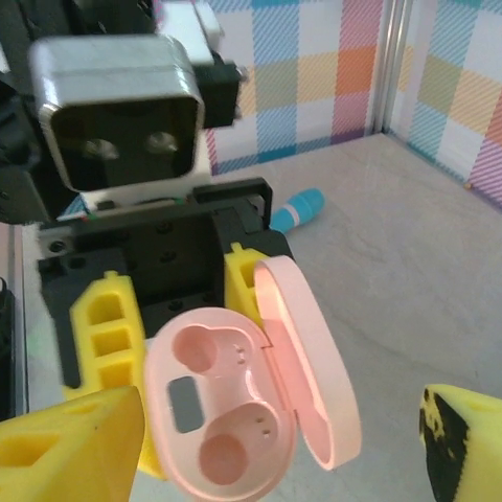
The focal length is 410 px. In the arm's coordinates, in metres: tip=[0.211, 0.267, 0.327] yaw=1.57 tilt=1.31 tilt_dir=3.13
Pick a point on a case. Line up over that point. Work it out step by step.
Case: at (231, 386)
Spot straight below the gripper: (278, 463)
Error right in the picture ≈ -0.014 m
Error up in the picture ≈ 0.019 m
Picture right, in the arm's axes = (cos(yaw), sin(yaw)) = (cos(1.57), sin(1.57)) = (0.001, 1.000)
Picture up, in the arm's axes = (-sin(yaw), cos(yaw)) = (-1.000, 0.001)
Move = error right · picture right + error up · picture up = -0.014 · (0.001, 1.000) + 0.019 · (-1.000, 0.001) = (-0.019, -0.014) m
Goal = tip + move = (0.211, 0.267) + (-0.019, -0.014) = (0.192, 0.253) m
Length of the move = √((-0.019)² + (-0.014)²) = 0.024 m
Already lined up (within 0.02 m)? 0.024 ≥ 0.02, so no
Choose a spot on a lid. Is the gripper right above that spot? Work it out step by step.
Lid: at (313, 370)
Spot straight below the gripper: (278, 463)
Error right in the picture ≈ 0.007 m
Error up in the picture ≈ 0.005 m
Picture right, in the arm's axes = (cos(yaw), sin(yaw)) = (cos(1.57), sin(1.57)) = (0.001, 1.000)
Picture up, in the arm's axes = (-sin(yaw), cos(yaw)) = (-1.000, 0.001)
Move = error right · picture right + error up · picture up = 0.007 · (0.001, 1.000) + 0.005 · (-1.000, 0.001) = (-0.005, 0.007) m
Goal = tip + move = (0.211, 0.267) + (-0.005, 0.007) = (0.206, 0.274) m
Length of the move = √((-0.005)² + 0.007²) = 0.009 m
Lined up (within 0.02 m)? 0.009 < 0.02, so yes
